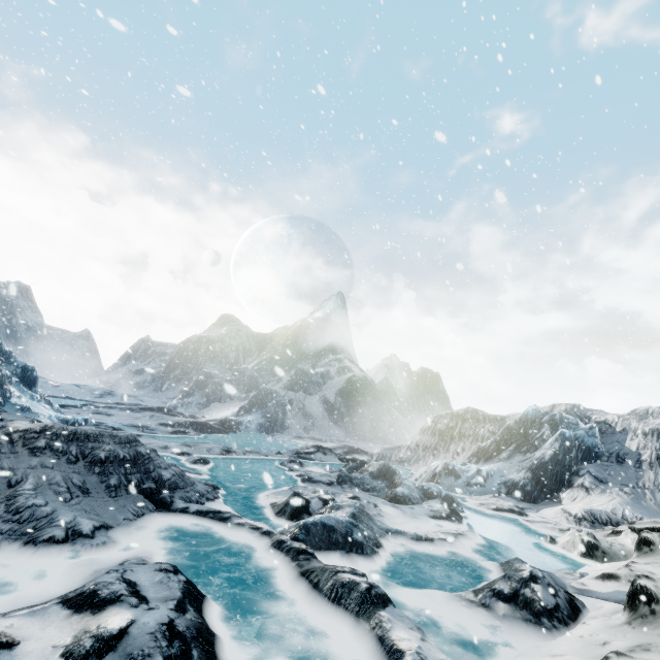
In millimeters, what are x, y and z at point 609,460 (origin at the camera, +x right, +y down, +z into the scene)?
(14066, 6554, 16578)

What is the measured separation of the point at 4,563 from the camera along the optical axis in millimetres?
4723

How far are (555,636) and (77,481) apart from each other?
8.88 m

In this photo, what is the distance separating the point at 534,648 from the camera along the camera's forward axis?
4.46 metres

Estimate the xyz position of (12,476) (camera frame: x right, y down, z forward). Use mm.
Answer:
(-6197, 2872, 6449)

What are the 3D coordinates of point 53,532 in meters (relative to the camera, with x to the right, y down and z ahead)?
(-4.47, 3.27, 5.32)

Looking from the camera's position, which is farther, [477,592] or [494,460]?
[494,460]

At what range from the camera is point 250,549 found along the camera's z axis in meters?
6.47

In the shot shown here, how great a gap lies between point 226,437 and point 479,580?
2611 centimetres

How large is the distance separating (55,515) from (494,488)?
56.8 feet

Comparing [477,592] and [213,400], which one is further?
[213,400]

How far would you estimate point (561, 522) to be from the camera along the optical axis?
41.7ft

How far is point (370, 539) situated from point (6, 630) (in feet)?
19.3

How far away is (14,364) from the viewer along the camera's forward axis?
19.5 metres

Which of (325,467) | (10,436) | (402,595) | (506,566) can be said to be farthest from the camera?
(325,467)

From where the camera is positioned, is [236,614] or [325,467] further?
[325,467]

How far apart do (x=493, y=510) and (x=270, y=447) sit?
1875 centimetres

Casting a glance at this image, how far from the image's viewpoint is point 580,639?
14.8 feet

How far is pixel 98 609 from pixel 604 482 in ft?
64.7

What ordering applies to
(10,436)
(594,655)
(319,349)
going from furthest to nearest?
(319,349) > (10,436) > (594,655)

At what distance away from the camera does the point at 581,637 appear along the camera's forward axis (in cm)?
457

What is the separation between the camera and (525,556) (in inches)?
354

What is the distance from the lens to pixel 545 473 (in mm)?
16250
